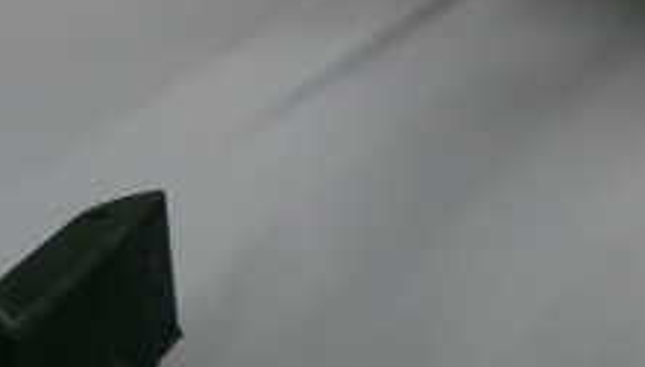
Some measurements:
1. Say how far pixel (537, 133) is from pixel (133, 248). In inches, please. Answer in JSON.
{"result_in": 5.6}
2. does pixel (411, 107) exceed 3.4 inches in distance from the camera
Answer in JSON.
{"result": true}
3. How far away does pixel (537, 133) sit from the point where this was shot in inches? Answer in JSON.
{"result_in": 7.5}
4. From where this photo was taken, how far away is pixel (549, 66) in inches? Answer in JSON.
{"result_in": 8.3}
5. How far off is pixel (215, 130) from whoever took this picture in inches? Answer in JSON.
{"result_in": 7.7}
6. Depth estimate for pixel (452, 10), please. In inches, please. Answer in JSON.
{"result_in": 9.0}
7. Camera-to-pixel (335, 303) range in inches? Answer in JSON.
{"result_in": 6.2}
